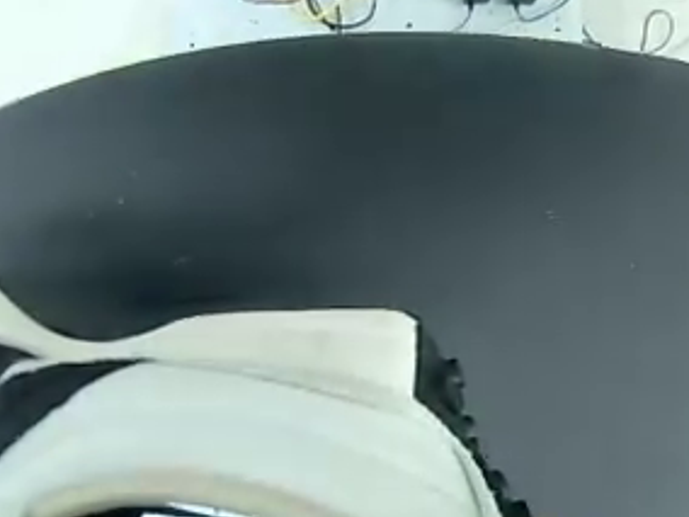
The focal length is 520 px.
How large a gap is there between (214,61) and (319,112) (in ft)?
0.234

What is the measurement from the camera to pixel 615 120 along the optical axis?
9.85 inches

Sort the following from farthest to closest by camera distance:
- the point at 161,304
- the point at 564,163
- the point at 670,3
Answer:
the point at 670,3 → the point at 161,304 → the point at 564,163

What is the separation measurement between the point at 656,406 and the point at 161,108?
0.349 metres

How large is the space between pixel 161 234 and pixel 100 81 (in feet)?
0.355

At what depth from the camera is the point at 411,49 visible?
0.260 meters

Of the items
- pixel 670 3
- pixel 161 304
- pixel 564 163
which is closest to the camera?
pixel 564 163

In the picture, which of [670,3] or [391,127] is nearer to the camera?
[391,127]

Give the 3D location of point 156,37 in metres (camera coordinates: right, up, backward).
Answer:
(-0.413, 0.456, -0.940)

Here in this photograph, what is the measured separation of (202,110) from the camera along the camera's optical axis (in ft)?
0.899

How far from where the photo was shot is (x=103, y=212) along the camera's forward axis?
0.936ft

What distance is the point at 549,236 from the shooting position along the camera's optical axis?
10.24 inches

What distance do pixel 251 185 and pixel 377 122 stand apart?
0.074 meters

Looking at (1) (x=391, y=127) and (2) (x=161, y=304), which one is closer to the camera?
(1) (x=391, y=127)

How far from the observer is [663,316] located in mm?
257

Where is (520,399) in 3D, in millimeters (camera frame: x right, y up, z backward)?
(99, -80, -270)

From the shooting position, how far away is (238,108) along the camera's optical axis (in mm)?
272

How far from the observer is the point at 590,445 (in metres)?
0.269

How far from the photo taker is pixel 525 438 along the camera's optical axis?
0.272 metres

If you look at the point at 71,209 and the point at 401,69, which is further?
the point at 71,209

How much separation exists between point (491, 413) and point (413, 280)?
0.293 ft

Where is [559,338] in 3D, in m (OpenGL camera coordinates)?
(0.119, -0.044, -0.265)

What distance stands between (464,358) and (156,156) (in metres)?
0.211
